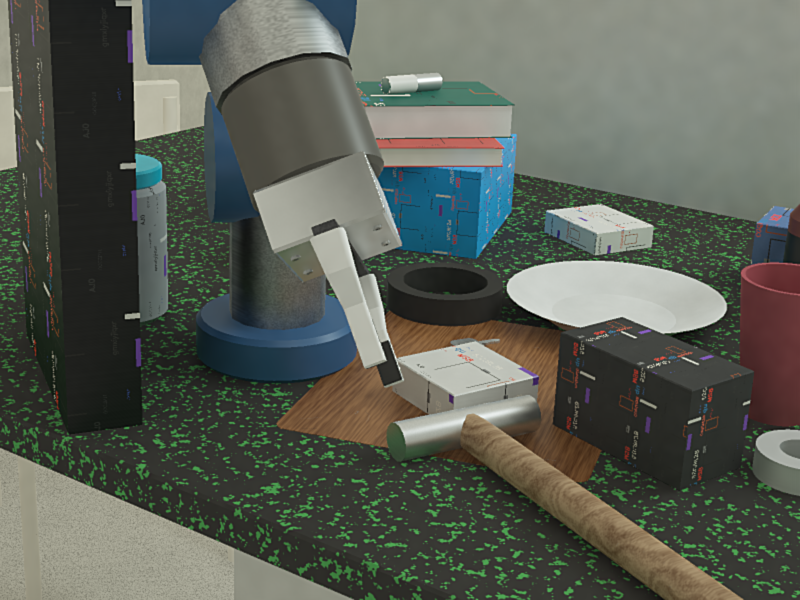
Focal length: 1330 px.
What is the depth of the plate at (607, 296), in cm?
116.5
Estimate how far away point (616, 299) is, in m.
1.215
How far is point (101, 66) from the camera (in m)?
0.842
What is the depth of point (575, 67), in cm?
158.0
